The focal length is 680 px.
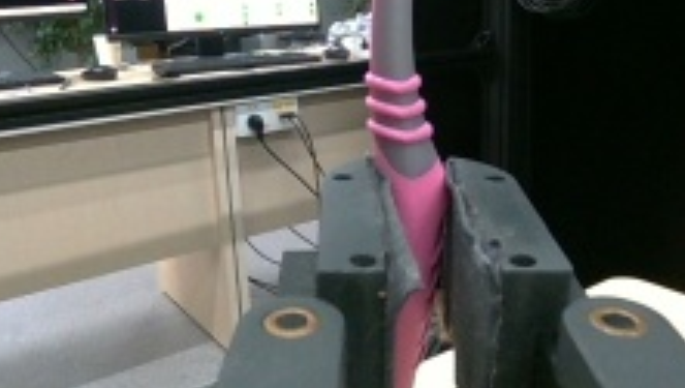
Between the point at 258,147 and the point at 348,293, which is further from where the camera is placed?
the point at 258,147

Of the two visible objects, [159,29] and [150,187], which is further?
[159,29]

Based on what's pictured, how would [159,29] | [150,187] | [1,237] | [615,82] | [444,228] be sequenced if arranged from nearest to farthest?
[444,228] → [615,82] → [1,237] → [150,187] → [159,29]

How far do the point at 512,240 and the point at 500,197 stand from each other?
0.013 meters

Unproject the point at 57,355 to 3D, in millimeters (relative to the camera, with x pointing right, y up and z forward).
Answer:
(-779, -440, 1872)

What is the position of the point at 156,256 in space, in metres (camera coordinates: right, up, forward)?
(-0.440, -0.146, 1.614)

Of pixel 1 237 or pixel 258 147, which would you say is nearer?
pixel 1 237

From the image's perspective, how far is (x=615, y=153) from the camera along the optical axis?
1.289 metres

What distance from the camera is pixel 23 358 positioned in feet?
6.105

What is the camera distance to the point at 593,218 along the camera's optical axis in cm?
136.3

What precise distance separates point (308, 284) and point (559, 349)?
3.3 centimetres

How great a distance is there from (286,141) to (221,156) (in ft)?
0.581

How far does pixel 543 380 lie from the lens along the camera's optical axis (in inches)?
3.14

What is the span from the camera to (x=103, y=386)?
1.714 metres

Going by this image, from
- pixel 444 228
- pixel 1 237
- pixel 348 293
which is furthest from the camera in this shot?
pixel 1 237

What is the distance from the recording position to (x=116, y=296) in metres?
2.198

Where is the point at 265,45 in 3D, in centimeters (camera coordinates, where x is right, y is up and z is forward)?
(-22.3, 43.1, 193.8)

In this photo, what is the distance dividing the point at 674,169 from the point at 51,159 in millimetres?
1237

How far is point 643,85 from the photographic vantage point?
3.972ft

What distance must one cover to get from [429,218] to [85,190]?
4.915 feet

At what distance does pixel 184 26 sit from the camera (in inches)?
69.00

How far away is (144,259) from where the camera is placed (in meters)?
1.600
